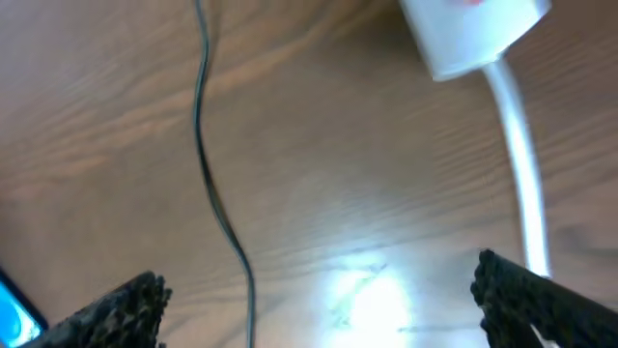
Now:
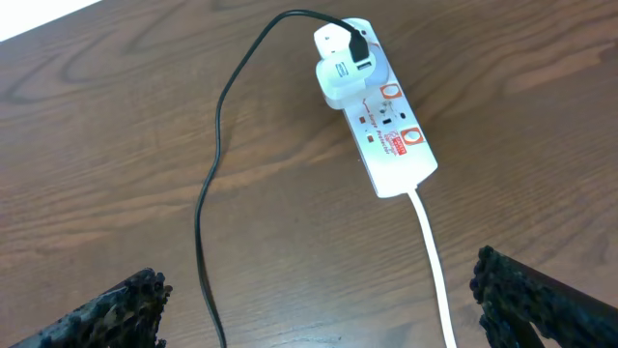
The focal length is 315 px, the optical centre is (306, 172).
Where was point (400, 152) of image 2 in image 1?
[474, 0]
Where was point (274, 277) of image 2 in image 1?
[299, 197]
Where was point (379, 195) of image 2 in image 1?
[437, 78]
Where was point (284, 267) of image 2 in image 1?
[309, 184]
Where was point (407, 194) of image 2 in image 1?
[480, 71]
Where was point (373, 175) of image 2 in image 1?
[429, 43]
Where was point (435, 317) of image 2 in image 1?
[517, 241]
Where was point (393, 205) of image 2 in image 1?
[456, 90]
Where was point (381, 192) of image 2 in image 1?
[444, 72]
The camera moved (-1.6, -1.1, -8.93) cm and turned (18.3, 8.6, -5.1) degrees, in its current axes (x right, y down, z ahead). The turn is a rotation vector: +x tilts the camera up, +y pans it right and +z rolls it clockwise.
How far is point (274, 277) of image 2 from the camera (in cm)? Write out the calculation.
Match in image 1: (299, 197)
Lens distortion: small
Corrected for the turn = (299, 197) rotated by (-18.3, -8.6, 5.1) degrees = (241, 303)
Parallax in x = 241 − 274 = -33 px
Pixels from centre = 241 − 306 = -65 px
Depth = (focal length × move right − pixels from centre × move ahead) / parallax = (315 × (-1.6) − (-65) × (-8.93)) / (-33) = (-504 − 580.45) / (-33) = -1084.45 / (-33) = 32.9 cm
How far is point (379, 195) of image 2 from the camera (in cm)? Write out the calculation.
Match in image 1: (437, 78)
Lens distortion: small
Corrected for the turn = (437, 78) rotated by (-18.3, -8.6, 5.1) degrees = (383, 192)
Parallax in x = 383 − 379 = 4 px, too small to triangulate
Estimated depth ≈ 31.9 cm
